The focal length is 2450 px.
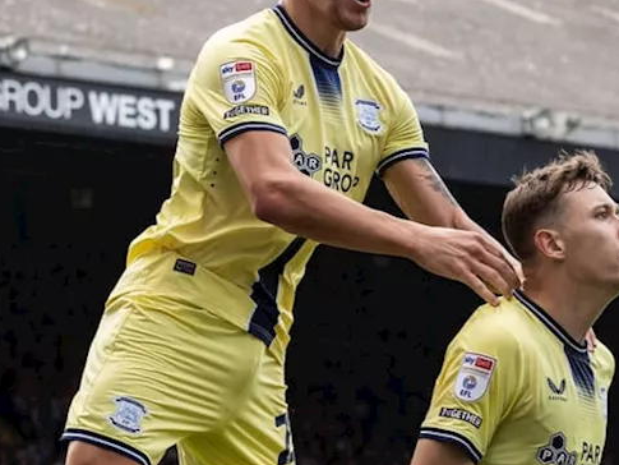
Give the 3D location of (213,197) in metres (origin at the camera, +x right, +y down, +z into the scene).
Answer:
(-0.28, -0.10, 7.18)

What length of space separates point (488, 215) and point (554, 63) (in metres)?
2.79

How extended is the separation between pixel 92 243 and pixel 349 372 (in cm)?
437

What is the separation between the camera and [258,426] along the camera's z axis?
7304 mm

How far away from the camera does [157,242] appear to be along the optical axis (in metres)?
7.25

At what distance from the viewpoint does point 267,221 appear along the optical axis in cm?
675

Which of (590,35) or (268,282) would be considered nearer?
(268,282)

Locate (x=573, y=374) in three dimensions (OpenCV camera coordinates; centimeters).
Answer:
(78, 42, 717)

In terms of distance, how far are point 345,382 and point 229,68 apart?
2939 cm

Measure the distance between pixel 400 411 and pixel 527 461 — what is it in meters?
29.5

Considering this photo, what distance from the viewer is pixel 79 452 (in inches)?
273

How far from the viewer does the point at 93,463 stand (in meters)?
6.90

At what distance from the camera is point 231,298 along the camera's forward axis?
23.6ft

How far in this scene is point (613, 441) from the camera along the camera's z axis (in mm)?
38087

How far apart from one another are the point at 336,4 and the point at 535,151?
75.3 feet

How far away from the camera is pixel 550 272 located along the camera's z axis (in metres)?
7.17

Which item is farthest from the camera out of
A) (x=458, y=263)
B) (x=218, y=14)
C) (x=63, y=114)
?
(x=218, y=14)

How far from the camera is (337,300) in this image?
36.8 m

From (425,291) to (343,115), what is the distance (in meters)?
30.4

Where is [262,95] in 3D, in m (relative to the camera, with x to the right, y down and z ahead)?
(-0.13, -0.39, 6.97)

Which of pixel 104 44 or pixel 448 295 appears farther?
pixel 448 295

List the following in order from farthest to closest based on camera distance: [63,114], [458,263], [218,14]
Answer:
[218,14], [63,114], [458,263]
